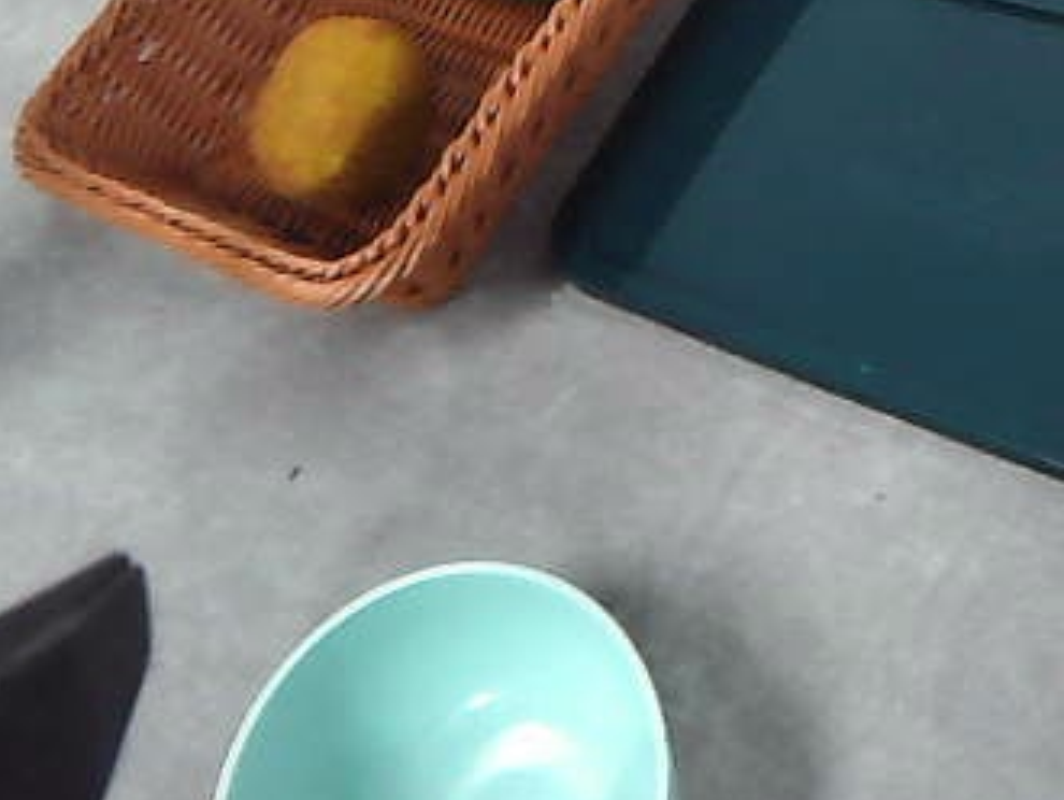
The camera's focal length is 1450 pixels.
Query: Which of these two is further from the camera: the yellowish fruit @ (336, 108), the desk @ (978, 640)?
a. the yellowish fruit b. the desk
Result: a
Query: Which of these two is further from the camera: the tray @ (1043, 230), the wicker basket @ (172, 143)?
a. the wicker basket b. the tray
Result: a
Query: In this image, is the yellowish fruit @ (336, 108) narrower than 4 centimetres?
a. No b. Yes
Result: a
